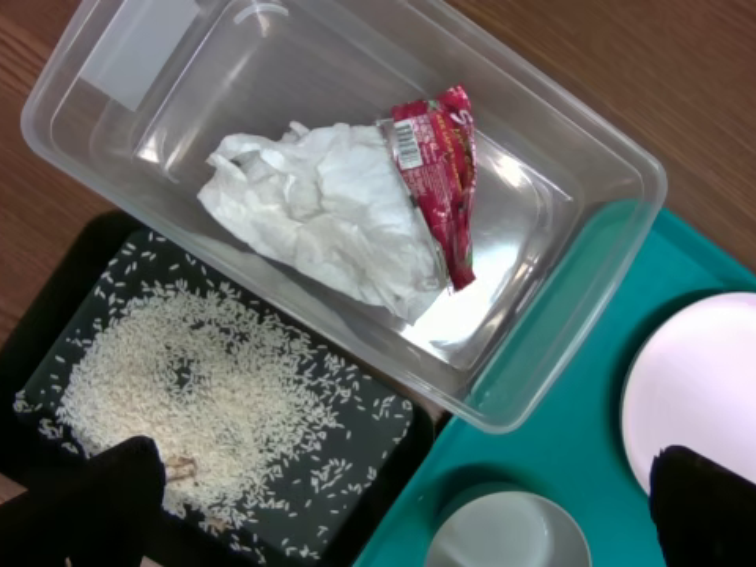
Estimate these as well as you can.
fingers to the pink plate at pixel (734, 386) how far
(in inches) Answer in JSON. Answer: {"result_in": 16.2}
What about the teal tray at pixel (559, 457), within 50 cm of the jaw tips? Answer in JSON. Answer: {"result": true}
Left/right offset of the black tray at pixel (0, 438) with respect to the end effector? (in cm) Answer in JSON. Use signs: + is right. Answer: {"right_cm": -28.7}
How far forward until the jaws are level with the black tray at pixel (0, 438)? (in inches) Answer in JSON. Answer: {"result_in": 7.9}
